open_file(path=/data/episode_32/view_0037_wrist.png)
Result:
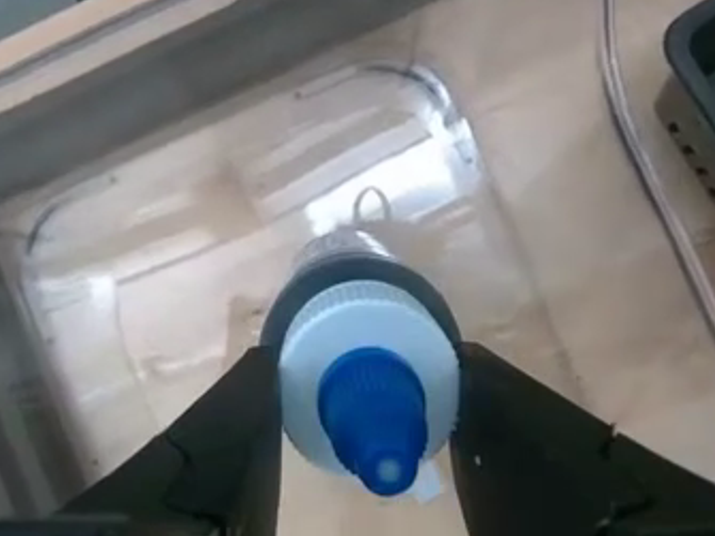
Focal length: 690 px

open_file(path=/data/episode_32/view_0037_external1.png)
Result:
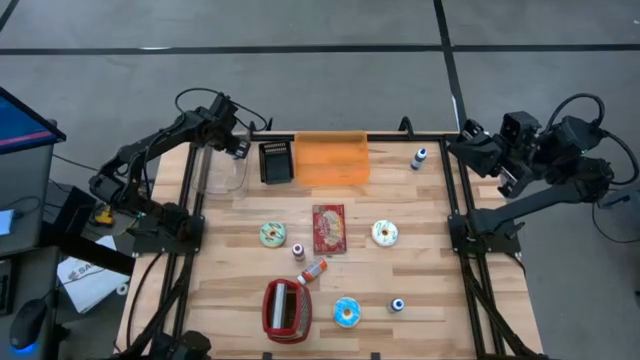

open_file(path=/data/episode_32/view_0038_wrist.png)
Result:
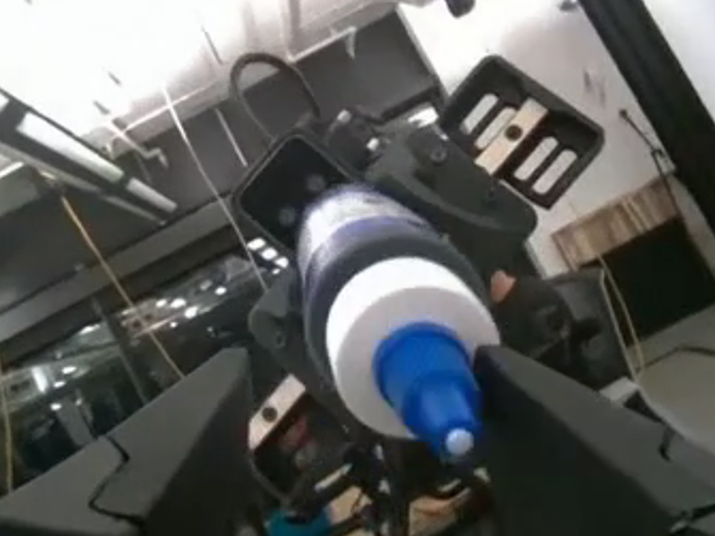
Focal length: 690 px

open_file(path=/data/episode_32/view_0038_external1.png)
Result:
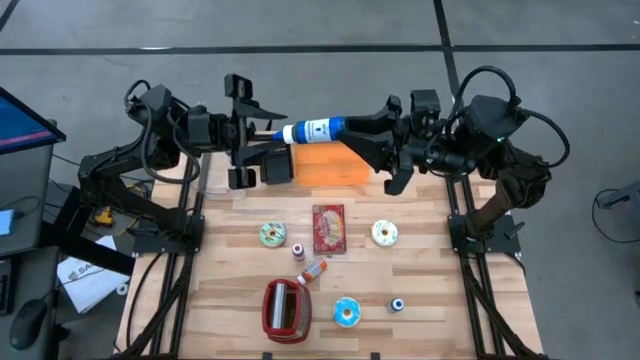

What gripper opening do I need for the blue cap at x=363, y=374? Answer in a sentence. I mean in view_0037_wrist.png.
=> The real width of the blue cap at x=363, y=374 is roughly 13 mm.
